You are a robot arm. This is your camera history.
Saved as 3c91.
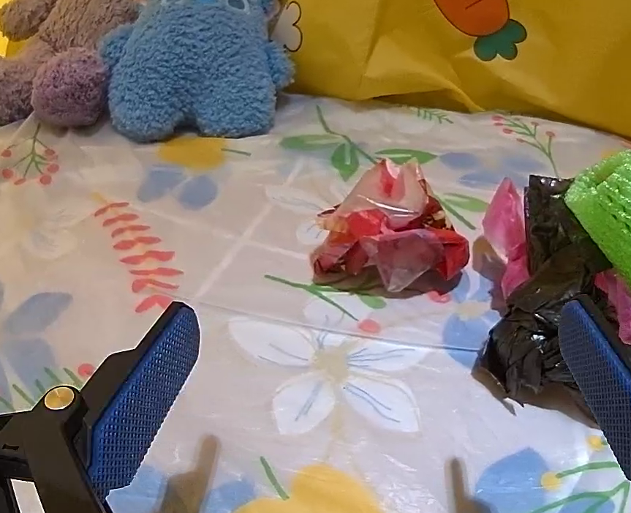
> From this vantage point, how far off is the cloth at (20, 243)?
About 25.9 cm
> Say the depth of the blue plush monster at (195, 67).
About 37.0 cm
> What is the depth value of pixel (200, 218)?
About 30.6 cm
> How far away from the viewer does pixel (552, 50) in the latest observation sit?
About 41.2 cm
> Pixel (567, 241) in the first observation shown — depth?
About 19.1 cm
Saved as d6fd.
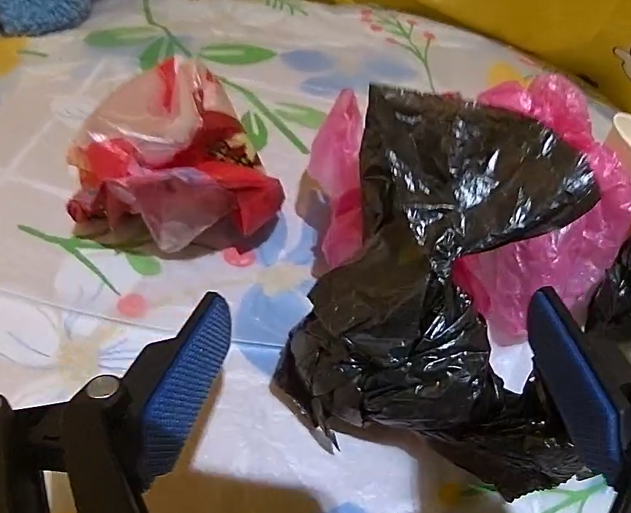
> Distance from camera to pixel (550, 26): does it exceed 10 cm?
Yes
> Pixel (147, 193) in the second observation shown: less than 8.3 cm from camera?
No
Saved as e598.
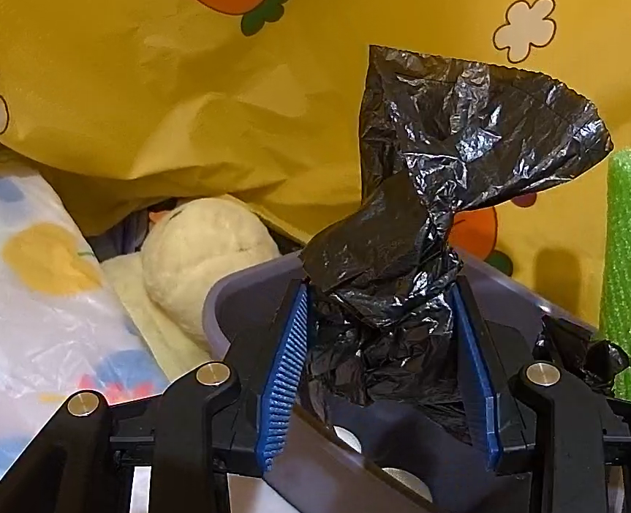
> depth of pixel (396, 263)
About 10.6 cm
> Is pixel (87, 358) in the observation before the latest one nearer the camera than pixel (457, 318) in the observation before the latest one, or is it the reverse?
Pixel (457, 318) in the observation before the latest one
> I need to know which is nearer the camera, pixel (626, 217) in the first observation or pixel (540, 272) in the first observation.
Pixel (626, 217) in the first observation
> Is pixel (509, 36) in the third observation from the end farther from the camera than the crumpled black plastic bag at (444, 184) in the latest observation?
Yes
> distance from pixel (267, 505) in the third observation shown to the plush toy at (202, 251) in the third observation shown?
About 21.2 cm
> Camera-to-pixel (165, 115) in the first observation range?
About 37.4 cm
